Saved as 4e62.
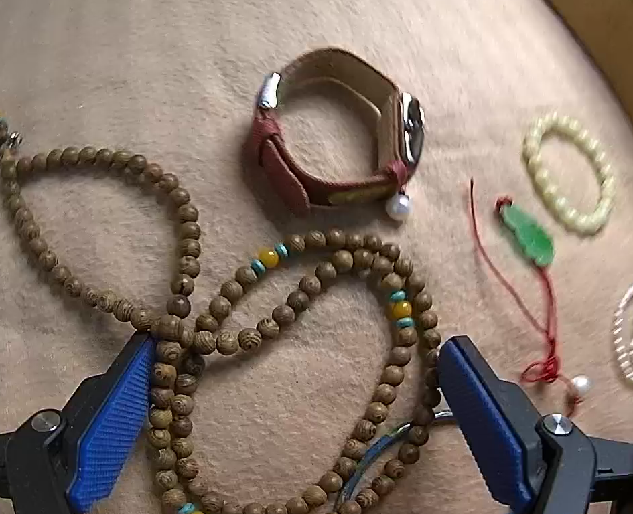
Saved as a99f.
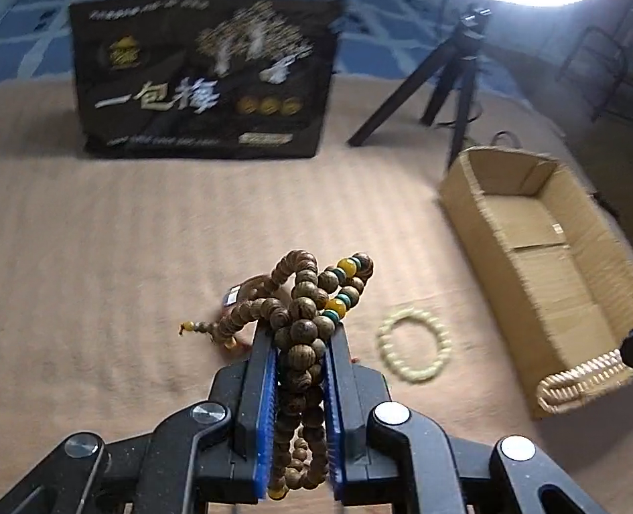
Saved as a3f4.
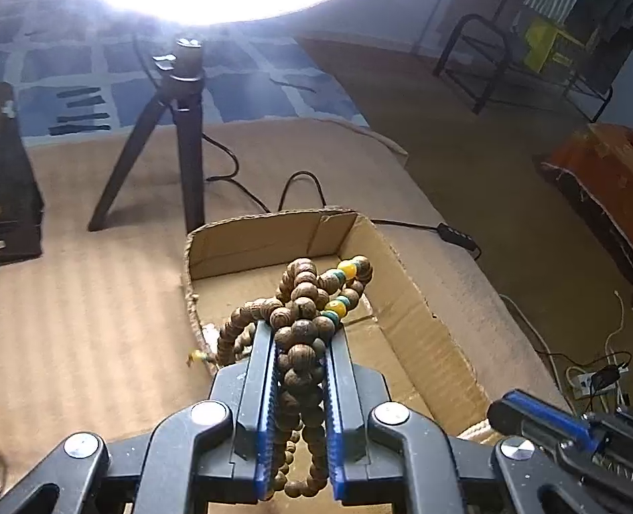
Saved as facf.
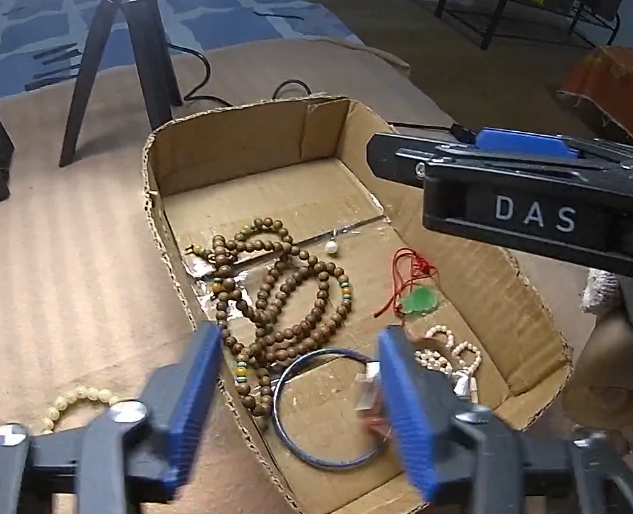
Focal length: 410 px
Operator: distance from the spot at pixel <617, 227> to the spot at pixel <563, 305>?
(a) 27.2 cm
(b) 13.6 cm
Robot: a
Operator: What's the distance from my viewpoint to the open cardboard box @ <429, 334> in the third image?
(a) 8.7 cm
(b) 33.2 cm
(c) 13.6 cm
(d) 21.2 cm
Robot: b
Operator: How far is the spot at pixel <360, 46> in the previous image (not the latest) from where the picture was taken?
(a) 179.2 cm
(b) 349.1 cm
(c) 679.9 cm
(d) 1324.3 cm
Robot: a
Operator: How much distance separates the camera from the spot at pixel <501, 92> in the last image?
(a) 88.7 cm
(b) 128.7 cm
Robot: b
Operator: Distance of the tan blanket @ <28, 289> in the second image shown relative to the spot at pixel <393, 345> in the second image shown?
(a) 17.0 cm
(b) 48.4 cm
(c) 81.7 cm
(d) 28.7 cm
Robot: d
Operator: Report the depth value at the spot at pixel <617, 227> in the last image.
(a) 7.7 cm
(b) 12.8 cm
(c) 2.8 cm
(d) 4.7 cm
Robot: a
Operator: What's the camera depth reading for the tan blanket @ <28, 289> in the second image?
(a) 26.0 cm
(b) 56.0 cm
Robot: a
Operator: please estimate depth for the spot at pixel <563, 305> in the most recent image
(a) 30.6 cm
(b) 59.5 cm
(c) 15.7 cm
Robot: a
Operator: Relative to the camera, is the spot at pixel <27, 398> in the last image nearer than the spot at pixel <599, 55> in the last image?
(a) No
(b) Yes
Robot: b
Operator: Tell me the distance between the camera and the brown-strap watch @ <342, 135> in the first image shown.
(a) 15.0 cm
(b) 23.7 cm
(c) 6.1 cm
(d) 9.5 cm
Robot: a
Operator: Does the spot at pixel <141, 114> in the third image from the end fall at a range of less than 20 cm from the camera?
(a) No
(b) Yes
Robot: a
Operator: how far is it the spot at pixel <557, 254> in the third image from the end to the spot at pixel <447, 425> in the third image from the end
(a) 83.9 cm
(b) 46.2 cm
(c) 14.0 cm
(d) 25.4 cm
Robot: d
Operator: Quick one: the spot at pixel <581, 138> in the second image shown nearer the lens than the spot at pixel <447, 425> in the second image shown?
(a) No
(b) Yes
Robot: a
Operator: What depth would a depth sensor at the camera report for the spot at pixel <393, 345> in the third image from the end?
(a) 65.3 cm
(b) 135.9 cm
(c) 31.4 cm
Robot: c
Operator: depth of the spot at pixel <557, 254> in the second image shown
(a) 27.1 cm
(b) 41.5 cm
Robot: b
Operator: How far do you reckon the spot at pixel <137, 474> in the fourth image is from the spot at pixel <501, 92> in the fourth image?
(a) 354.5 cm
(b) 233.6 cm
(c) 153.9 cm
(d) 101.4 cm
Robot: c
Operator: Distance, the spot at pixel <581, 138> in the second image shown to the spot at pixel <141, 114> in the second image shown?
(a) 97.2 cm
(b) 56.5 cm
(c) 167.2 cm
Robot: c
